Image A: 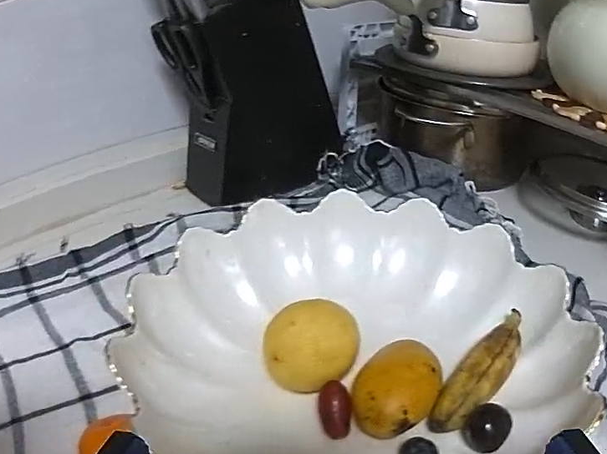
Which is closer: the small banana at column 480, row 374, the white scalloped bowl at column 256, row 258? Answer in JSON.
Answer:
{"estimate": "small banana"}
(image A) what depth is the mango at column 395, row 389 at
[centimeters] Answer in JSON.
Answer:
{"estimate_cm": 27.8}
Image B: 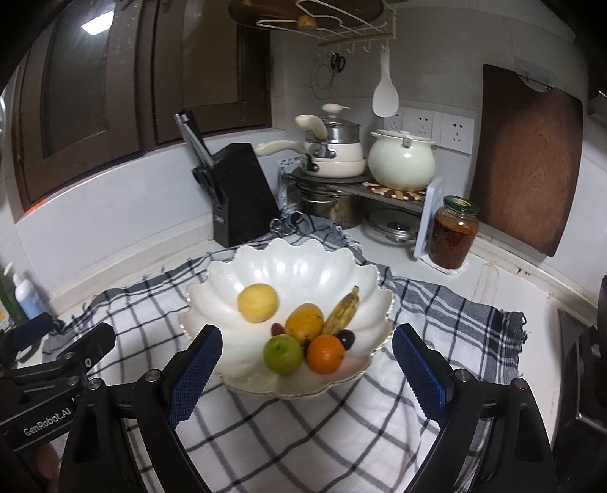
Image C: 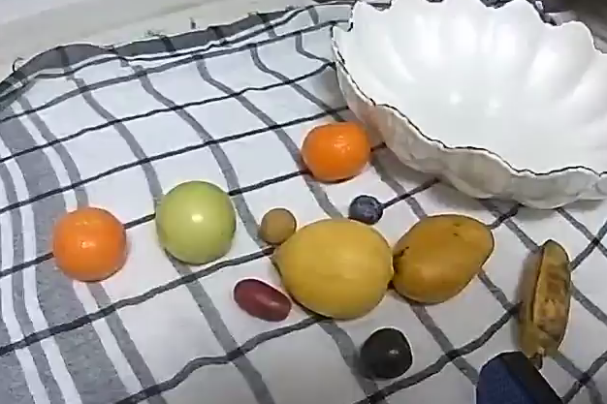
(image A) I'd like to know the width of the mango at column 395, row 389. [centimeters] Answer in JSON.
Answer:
{"estimate_cm": 6.1}
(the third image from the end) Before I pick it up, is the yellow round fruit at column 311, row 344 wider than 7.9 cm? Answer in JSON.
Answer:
{"estimate": false}
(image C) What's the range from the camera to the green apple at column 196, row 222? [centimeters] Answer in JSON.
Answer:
{"estimate_cm": 34.4}
